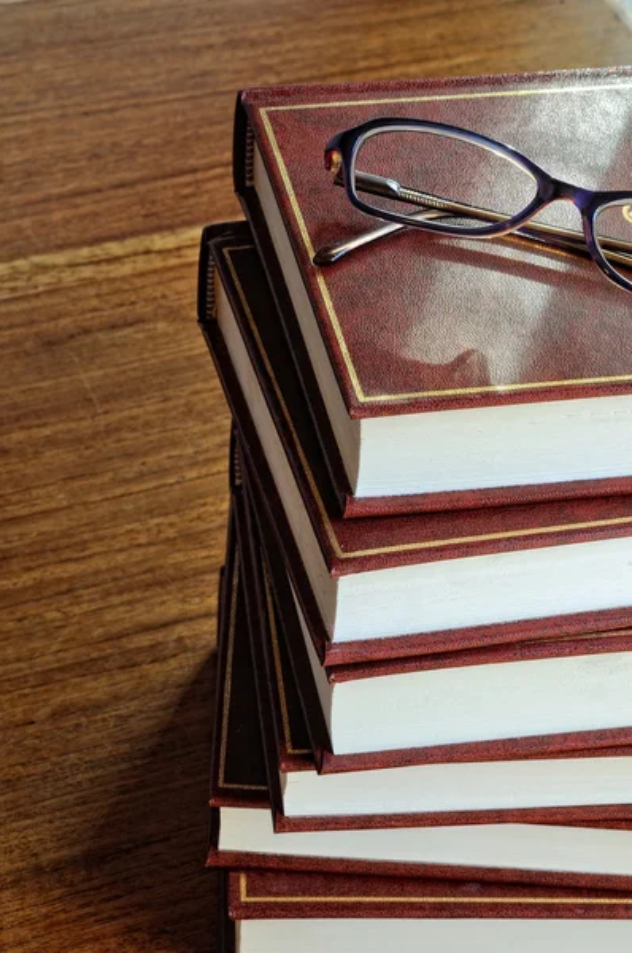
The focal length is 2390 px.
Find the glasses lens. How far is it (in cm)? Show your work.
Location: (440, 180)
Edges: (356, 164), (534, 196)
Size in the image = √((534 − 356)² + (196 − 164)²) = 181 px
Physical size ≈ 5.0 cm
Depth = focal length × physical size / size in the image = 2390 × 5.0 / 181 = 66.0 cm
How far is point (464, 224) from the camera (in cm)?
64.7
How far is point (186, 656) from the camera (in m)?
0.806
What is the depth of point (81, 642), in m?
0.806
